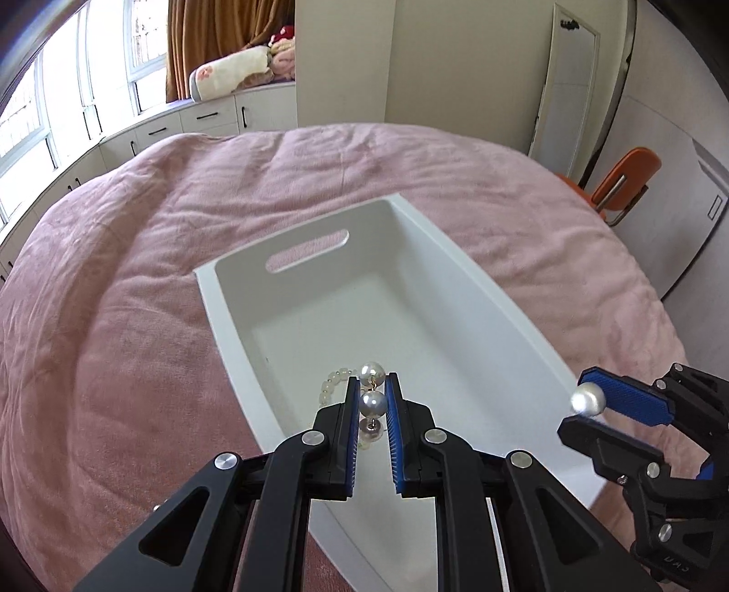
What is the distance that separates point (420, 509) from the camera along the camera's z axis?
182mm

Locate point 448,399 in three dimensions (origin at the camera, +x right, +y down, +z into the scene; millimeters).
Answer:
(73, 76, 236)

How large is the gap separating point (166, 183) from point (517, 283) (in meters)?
0.616

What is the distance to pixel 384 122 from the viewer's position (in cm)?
104.5

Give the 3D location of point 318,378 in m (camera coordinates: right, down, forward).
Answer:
(-0.043, 0.056, 0.241)

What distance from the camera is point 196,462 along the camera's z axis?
17.3 cm

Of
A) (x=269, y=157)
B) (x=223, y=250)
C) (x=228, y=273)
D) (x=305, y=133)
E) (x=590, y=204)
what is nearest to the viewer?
(x=228, y=273)

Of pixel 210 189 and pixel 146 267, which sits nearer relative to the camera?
pixel 146 267

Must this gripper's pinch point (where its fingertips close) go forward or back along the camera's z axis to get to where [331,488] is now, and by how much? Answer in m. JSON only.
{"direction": "back", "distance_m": 0.065}

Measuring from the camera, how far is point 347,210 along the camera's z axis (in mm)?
221

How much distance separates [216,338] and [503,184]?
54.3cm

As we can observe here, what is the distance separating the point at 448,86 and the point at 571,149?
34.48 inches

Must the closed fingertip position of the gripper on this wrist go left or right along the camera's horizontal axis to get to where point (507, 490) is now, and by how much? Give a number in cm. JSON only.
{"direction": "right", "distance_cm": 4.0}

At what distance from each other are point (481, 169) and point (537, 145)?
1.128 meters

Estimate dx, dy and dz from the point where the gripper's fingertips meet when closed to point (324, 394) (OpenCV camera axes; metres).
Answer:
(-0.036, 0.034, 0.102)

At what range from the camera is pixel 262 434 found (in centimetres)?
12.2

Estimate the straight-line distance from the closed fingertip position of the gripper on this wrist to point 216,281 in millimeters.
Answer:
124

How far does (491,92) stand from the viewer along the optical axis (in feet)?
3.025

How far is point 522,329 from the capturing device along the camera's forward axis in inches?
6.54

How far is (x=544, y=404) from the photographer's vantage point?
16.6 centimetres

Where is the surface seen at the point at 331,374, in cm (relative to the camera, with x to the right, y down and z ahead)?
(-3.2, 5.3, 24.3)

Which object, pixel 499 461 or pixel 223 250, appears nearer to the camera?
pixel 499 461

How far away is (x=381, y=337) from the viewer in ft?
0.877

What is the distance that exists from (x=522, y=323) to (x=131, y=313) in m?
0.371

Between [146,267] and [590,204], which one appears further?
[590,204]

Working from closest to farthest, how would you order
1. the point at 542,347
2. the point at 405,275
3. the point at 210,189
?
1. the point at 542,347
2. the point at 405,275
3. the point at 210,189

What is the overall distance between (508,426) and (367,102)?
122.8cm
